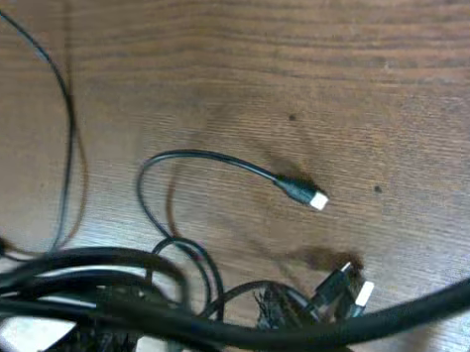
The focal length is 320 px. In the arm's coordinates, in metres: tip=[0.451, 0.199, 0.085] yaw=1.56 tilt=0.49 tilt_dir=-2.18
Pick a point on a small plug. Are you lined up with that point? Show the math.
Small plug: pixel (300, 189)
Spot straight below the gripper: (270, 218)
Offset right in the image ≈ 0.015 m
Offset up in the image ≈ 0.017 m
Image right, in the arm's axes = (cos(yaw), sin(yaw)) = (cos(1.56), sin(1.56)) = (0.011, 1.000)
Image up, in the arm's axes = (-sin(yaw), cos(yaw)) = (-1.000, 0.011)
Move = offset right × image right + offset up × image up = 0.015 × (0.011, 1.000) + 0.017 × (-1.000, 0.011) = (-0.017, 0.015) m
Goal = tip + move = (0.451, 0.199) + (-0.017, 0.015) = (0.434, 0.214) m
Length of the move = √((-0.017)² + 0.015²) = 0.023 m
Lined up (within 0.02 m)? 0.023 ≥ 0.02, so no
